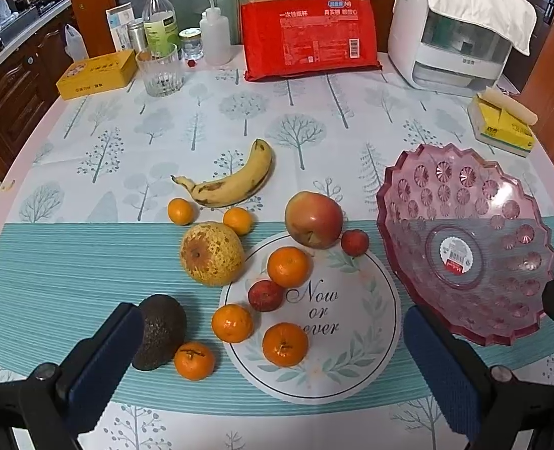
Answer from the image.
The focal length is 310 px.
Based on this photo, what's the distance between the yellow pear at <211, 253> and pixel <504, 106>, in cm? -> about 58.8 cm
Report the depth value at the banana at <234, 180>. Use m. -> about 0.389 m
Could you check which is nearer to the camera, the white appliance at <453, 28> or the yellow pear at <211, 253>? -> the yellow pear
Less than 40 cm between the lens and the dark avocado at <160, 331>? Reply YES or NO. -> YES
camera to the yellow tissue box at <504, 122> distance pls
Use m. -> about 0.457 m
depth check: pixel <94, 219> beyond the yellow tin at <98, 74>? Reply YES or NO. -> NO
